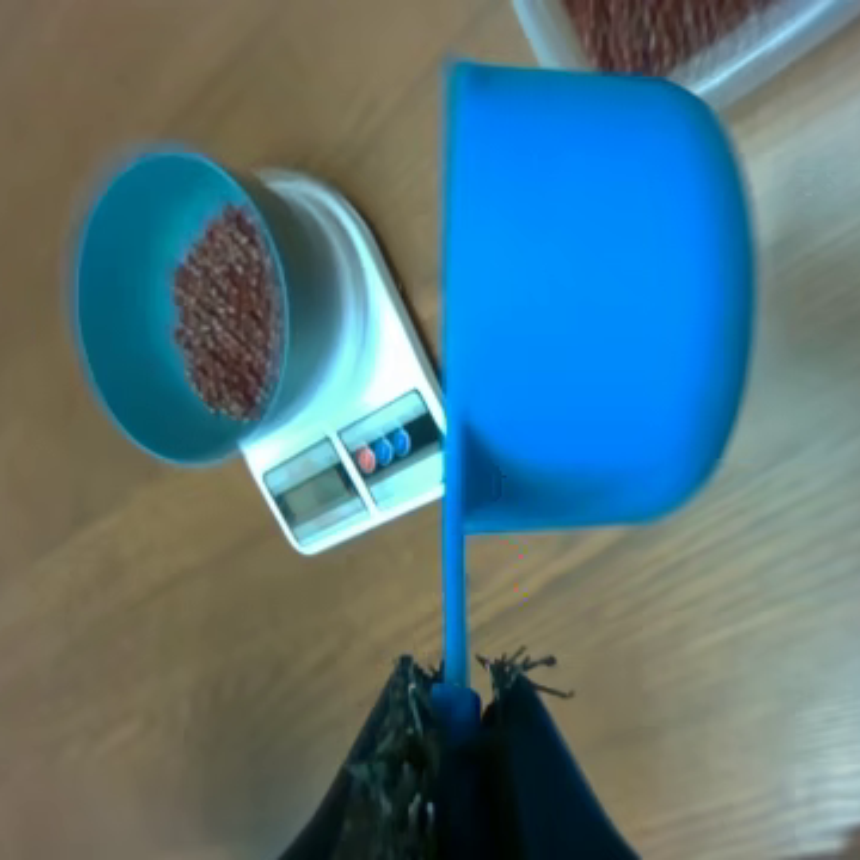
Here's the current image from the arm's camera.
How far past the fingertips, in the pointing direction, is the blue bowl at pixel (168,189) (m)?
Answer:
Close to 0.380 m.
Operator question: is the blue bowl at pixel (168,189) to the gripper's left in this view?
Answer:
yep
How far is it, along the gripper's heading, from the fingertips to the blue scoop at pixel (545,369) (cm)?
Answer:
Around 1.9 cm to go.
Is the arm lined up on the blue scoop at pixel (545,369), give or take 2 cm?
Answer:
nope
